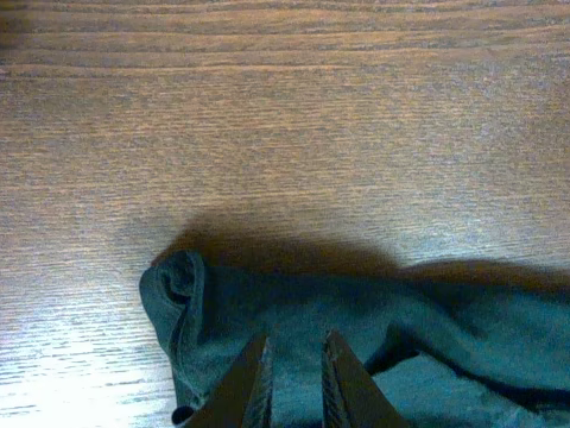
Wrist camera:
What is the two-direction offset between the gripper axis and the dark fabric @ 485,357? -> 0.090 m right, 0.071 m down
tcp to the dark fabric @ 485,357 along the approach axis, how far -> approximately 0.065 m
